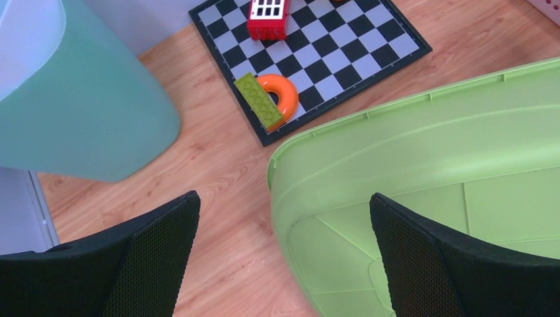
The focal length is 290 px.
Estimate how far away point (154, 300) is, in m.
0.100
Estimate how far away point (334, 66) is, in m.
0.473
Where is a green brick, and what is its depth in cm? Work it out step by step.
Position in the image: (257, 98)
Edges: (250, 106), (267, 94)
Size in pixels = sqrt((267 - 250)^2 + (106 - 94)^2) = 21 px
Actual size: about 3.3 cm
Depth = focal length * actual size / size in pixels = 290 * 3.3 / 21 = 45.6 cm
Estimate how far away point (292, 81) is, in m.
0.477
